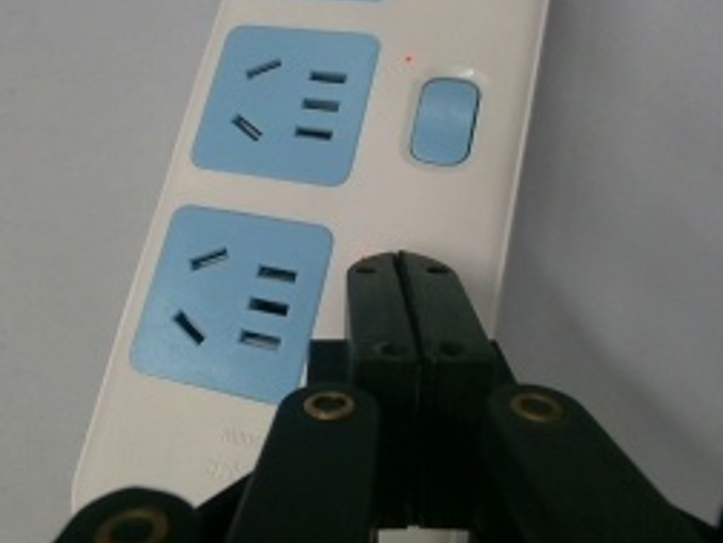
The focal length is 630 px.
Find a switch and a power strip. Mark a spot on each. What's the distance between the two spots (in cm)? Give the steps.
Switch: at (446, 124), depth ~ 11.8 cm
Power strip: at (348, 159), depth ~ 12.0 cm
Difference in the image plane ~ 1.9 cm
Depth difference = 12.0 - 11.8 = 0.2 cm
Total distance = sqrt(difference in the image plane**2 + depth difference**2) = sqrt(1.9**2 + 0.2**2) = 1.9 cm
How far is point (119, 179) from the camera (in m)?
0.166
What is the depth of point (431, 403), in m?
0.073
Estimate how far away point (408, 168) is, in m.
0.117
